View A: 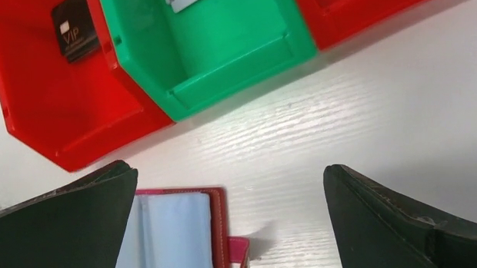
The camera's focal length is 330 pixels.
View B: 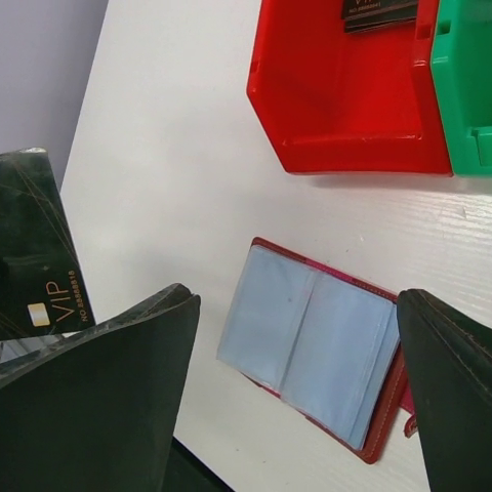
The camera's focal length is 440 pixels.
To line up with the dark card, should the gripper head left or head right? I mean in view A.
Left
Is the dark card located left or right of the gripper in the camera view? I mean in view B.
Left
